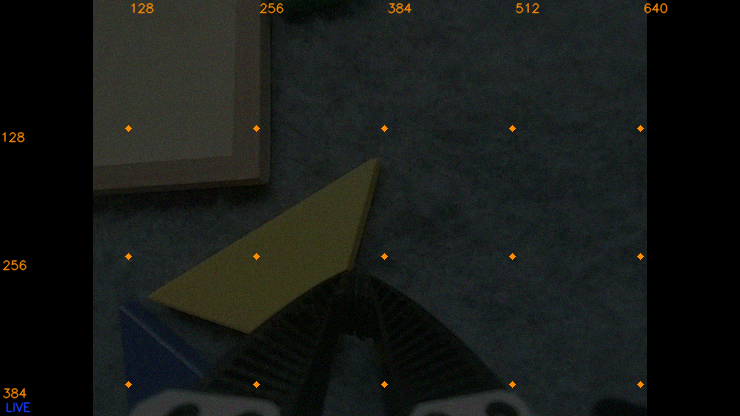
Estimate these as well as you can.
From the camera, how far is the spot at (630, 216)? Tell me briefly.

I'd estimate 12.4 centimetres.

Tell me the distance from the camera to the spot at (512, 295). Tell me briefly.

It's roughly 12.6 centimetres from the lens.

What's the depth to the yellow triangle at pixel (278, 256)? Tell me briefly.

Close to 12.6 centimetres.

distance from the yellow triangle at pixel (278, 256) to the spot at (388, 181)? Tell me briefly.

Best guess: 4.5 centimetres.

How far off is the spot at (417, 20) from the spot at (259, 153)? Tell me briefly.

About 7.5 centimetres, straight-line.

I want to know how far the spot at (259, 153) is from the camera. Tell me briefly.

13.7 centimetres.

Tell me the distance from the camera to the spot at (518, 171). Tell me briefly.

I'd estimate 13.0 centimetres.

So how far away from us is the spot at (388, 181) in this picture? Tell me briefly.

About 13.7 centimetres.

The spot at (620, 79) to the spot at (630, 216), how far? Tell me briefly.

About 4.5 centimetres apart.

